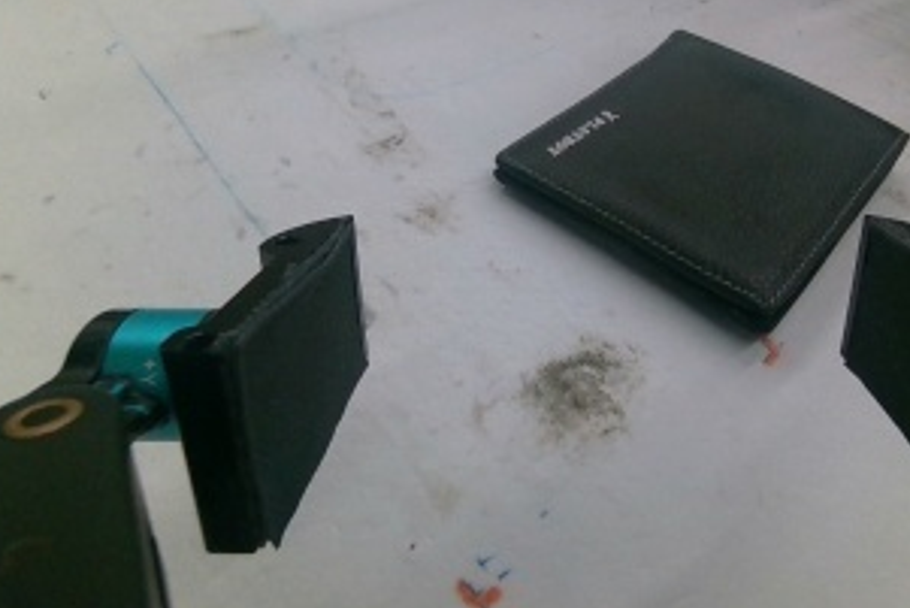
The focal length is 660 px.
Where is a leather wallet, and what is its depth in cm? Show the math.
Location: (715, 161)
Endpoints: (597, 93), (839, 237)
Size in pixels = sqrt((839 - 597)^2 + (237 - 93)^2) = 282 px
True size ≈ 9.5 cm
Distance from the camera = focal length * true size / size in pixels = 660 * 9.5 / 282 = 22.2 cm
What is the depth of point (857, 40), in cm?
31.0
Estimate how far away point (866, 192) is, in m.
0.212
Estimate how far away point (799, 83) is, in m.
0.249
